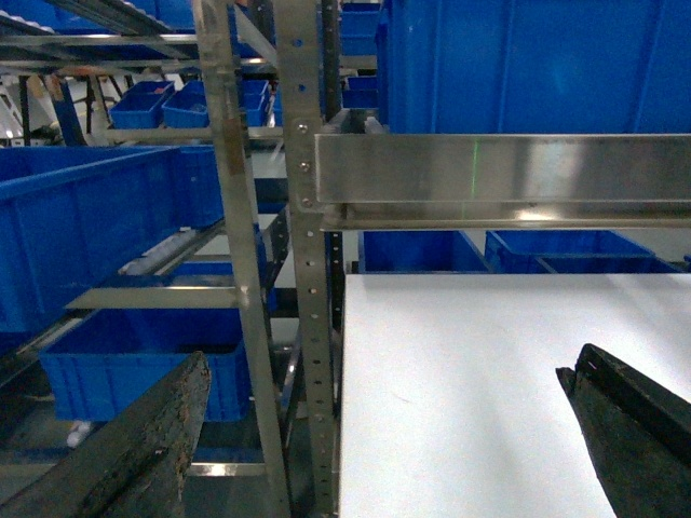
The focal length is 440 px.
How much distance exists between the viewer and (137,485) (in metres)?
0.072

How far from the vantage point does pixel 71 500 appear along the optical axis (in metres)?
0.060

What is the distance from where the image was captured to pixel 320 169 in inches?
17.58

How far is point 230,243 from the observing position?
61.2 cm

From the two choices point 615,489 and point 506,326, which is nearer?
point 615,489

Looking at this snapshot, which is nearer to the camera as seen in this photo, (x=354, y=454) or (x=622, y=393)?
(x=622, y=393)

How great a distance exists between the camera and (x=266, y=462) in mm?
840

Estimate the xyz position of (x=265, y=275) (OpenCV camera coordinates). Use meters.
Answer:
(-0.142, 0.010, 0.677)

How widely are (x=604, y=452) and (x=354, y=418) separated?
29.3 cm

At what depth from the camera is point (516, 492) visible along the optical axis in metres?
0.305

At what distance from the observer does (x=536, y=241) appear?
4.921 feet

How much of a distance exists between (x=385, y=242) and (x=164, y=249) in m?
0.815

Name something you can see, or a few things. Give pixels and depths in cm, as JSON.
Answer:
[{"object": "large deep blue crate", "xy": [82, 232], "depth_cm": 58.9}]

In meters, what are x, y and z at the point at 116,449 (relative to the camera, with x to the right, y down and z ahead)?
(-0.038, 0.029, 0.069)

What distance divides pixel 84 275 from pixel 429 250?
1109 millimetres

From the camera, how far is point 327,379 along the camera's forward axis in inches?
30.84

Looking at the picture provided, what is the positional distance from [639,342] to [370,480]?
1.036 ft

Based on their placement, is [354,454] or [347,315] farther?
[347,315]
